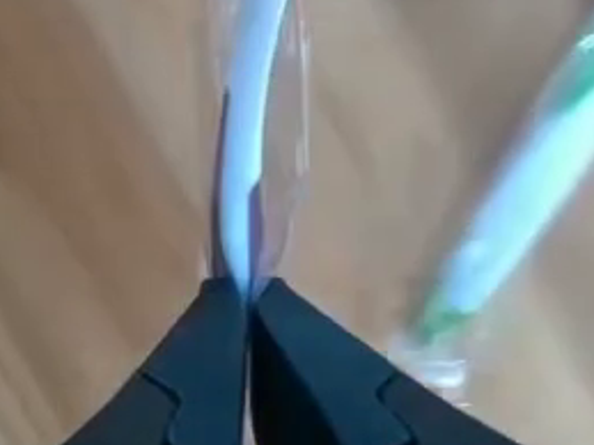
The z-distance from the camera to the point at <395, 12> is 6.4 in.
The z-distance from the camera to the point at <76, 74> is 5.6 in.
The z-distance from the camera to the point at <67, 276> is 5.8 in.
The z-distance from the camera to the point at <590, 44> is 6.9 in.
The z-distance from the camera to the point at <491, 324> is 7.2 in.
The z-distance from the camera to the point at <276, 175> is 6.3 in.
